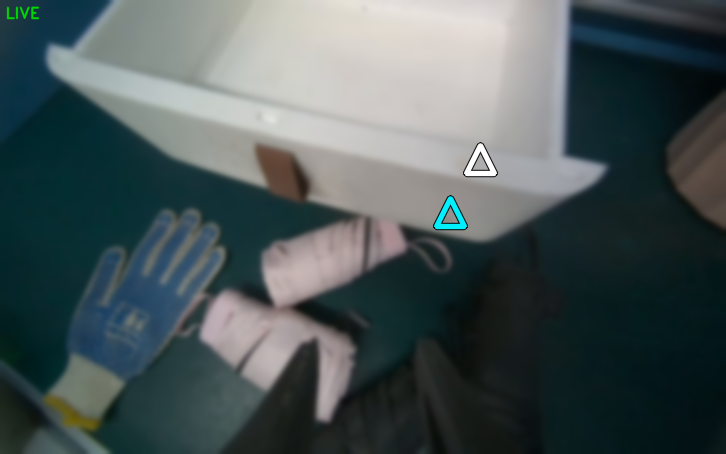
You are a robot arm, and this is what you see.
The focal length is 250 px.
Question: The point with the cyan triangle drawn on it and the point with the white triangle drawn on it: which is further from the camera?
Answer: point with the cyan triangle drawn on it

